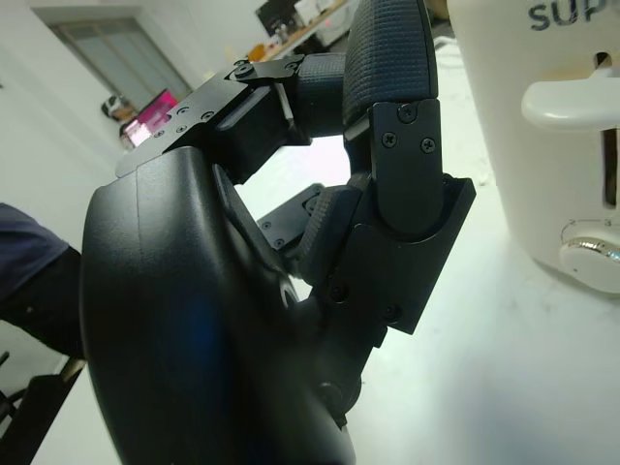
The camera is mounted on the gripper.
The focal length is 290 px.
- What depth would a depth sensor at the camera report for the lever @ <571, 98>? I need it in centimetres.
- 8.5 centimetres
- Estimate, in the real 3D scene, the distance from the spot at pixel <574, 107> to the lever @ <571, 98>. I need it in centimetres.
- 0.5 centimetres
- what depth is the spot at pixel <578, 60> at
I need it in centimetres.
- 8.7 centimetres
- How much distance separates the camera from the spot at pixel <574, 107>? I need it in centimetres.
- 8.2 centimetres
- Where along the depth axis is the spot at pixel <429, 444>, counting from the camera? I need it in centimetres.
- 15.2 centimetres
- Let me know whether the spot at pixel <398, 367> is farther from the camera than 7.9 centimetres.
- yes
